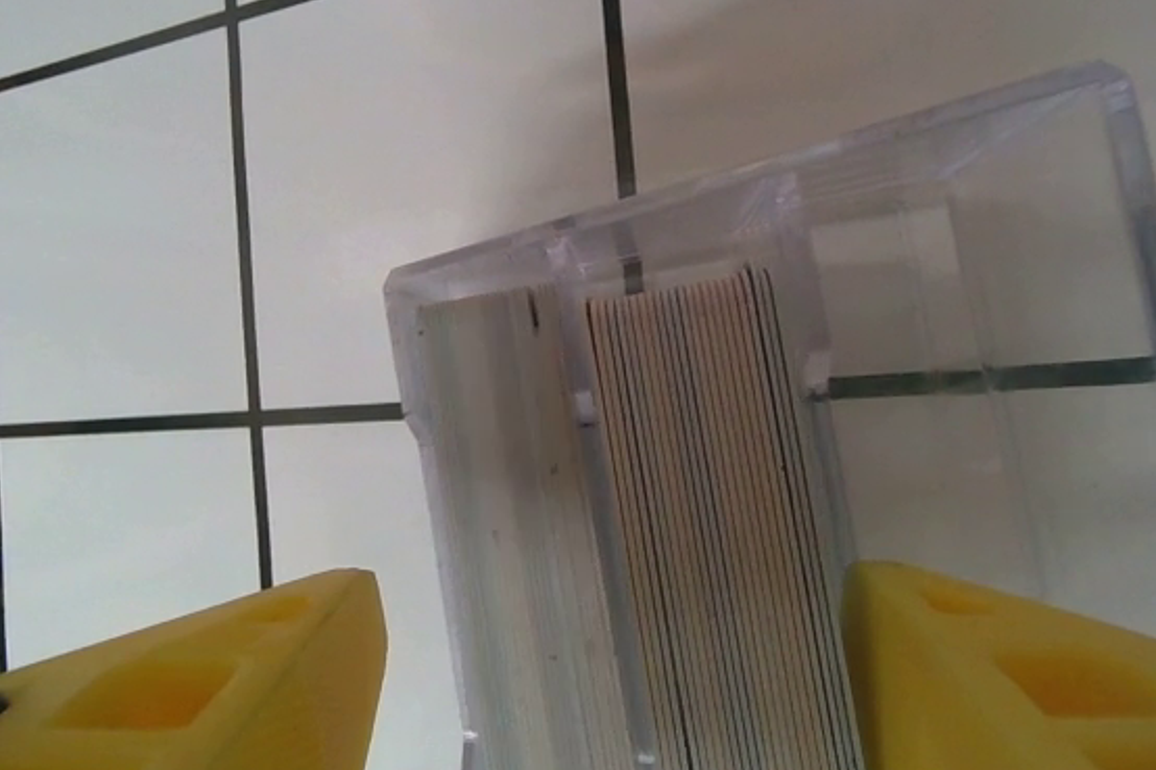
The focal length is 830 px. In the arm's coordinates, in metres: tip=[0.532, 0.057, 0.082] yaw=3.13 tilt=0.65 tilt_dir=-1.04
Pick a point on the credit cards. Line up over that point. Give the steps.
Credit cards: pixel (708, 506)
Where the gripper would land: (624, 598)
Offset right in the image ≈ 0.012 m
Offset up in the image ≈ 0.012 m
Image right, in the arm's axes = (cos(yaw), sin(yaw)) = (cos(3.13), sin(3.13)) = (-1.000, 0.012)
Image up, in the arm's axes = (-sin(yaw), cos(yaw)) = (-0.012, -1.000)
Move = offset right × image right + offset up × image up = 0.012 × (-1.000, 0.012) + 0.012 × (-0.012, -1.000) = (-0.012, -0.012) m
Target = tip + move = (0.532, 0.057) + (-0.012, -0.012) = (0.520, 0.045) m
Distance to move = √((-0.012)² + (-0.012)²) = 0.017 m
Already lined up (within 0.02 m)? 0.017 < 0.02, so yes
